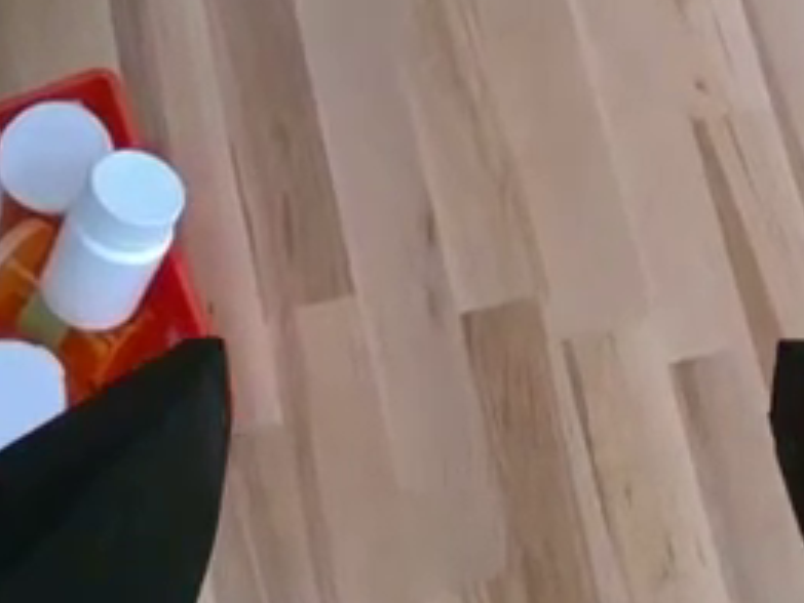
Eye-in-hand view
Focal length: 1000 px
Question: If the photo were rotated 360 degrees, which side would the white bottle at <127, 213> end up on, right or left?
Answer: left

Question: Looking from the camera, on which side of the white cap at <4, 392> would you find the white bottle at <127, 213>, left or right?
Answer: right

